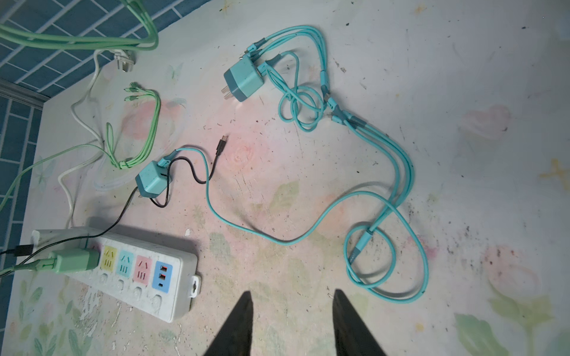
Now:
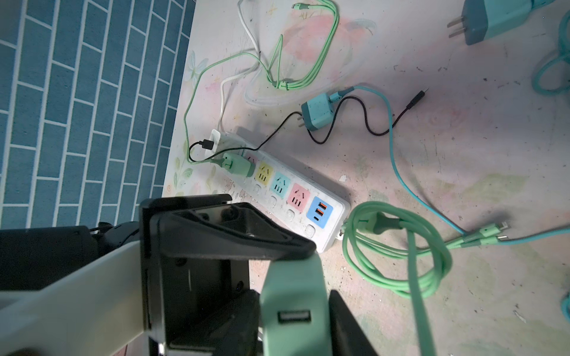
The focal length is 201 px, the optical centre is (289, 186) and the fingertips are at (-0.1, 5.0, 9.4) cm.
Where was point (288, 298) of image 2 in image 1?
out of view
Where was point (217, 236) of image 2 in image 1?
out of view
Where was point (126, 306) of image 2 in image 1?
out of view
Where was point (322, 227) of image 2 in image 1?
[166, 292]
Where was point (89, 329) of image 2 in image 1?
out of view
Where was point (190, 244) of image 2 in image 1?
out of view
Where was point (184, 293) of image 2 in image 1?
out of view
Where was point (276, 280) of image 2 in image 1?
out of view
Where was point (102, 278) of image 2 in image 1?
out of view
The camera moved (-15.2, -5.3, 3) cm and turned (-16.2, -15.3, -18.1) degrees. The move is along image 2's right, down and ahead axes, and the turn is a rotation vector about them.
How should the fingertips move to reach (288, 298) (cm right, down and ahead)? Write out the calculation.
Same point in image 1: out of view, so can't triangulate
Estimated depth: about 7.4 cm
Right of the camera: about -0.1 cm
Down from the camera: about 3.9 cm
Offset = (right, down, depth) - fingertips = (-0.1, 3.9, 7.4) - (-0.1, 5.0, 9.4) = (0.0, -1.1, -2.0) cm
Would closing now pinch that exact spot? no
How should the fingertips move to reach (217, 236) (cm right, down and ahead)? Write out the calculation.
Same point in image 1: out of view, so can't triangulate
Estimated depth: about 10.3 cm
Right of the camera: about -3.7 cm
Down from the camera: about 2.4 cm
Offset = (right, down, depth) - fingertips = (-3.7, 2.4, 10.3) - (-0.1, 5.0, 9.4) = (-3.6, -2.6, 0.9) cm
Would closing now pinch that exact spot? no
